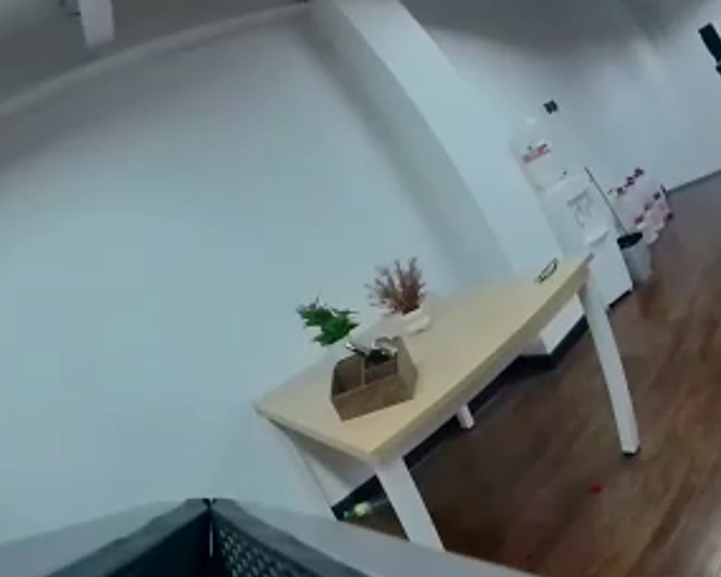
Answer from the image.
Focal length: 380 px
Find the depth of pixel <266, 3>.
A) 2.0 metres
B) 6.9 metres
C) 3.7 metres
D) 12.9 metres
A

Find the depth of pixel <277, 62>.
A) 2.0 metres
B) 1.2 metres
A

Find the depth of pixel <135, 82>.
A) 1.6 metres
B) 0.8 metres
A

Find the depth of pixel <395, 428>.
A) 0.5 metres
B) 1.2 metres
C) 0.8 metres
C

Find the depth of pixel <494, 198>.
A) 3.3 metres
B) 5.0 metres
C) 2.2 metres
C

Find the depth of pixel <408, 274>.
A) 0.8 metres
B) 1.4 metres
B

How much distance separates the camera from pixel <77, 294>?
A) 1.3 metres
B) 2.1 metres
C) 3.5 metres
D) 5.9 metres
A

